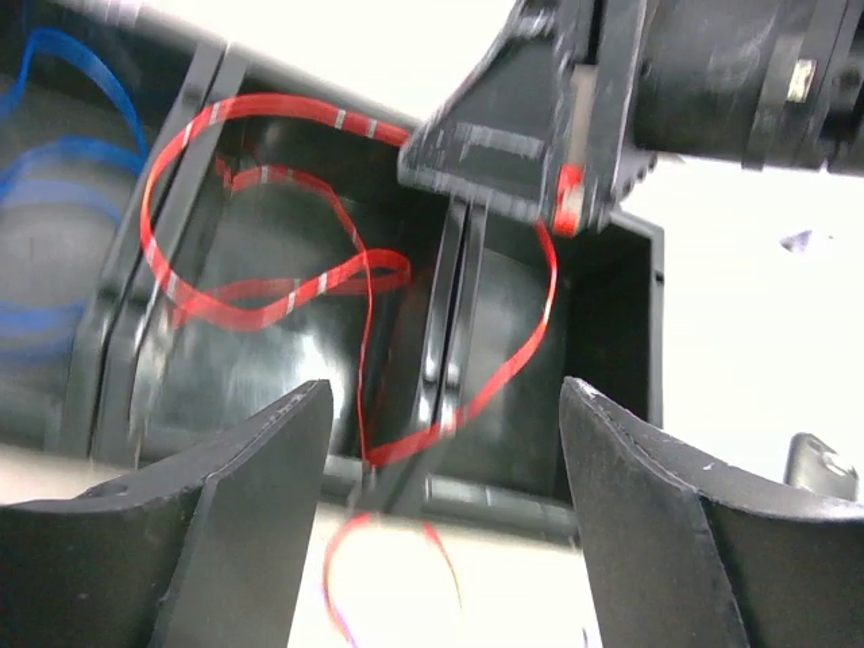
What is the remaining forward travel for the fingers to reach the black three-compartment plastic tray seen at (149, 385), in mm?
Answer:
33 mm.
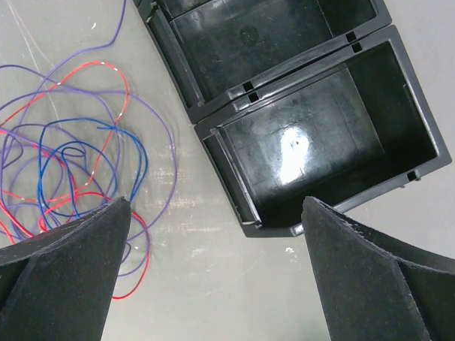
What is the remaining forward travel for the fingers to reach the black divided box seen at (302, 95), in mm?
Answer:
170 mm.
